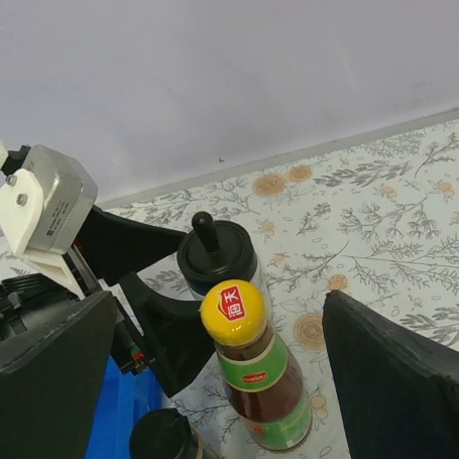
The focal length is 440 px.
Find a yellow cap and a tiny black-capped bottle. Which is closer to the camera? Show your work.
Yellow cap: at (234, 305), depth: about 21.8 cm
Tiny black-capped bottle: at (216, 254), depth: about 34.3 cm
Compare the depths: 21.8 < 34.3
Closer to the camera: yellow cap
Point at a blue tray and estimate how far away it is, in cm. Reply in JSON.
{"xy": [133, 395], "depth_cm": 31.7}
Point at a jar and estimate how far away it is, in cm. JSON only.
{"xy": [263, 378], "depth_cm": 24.7}
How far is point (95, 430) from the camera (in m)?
0.39
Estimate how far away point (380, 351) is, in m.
0.10
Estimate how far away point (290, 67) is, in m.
0.49
